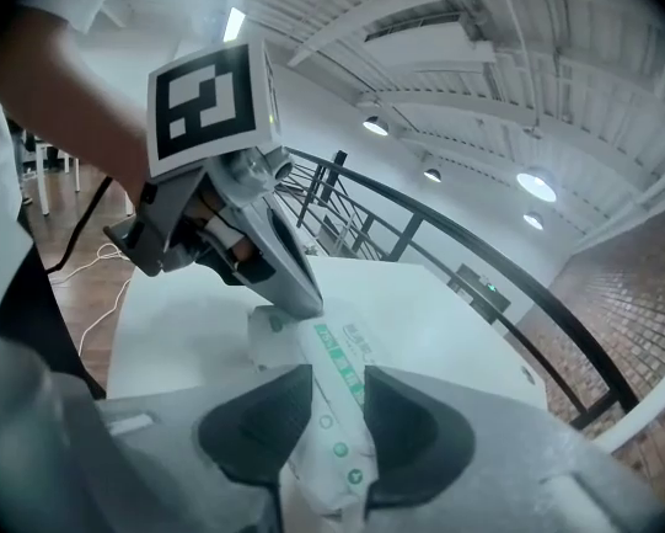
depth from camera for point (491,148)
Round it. 10 feet
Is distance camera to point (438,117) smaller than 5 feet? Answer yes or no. no
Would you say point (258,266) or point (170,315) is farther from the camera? point (170,315)
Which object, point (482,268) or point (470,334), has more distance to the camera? point (482,268)
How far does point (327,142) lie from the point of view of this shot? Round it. 14 feet
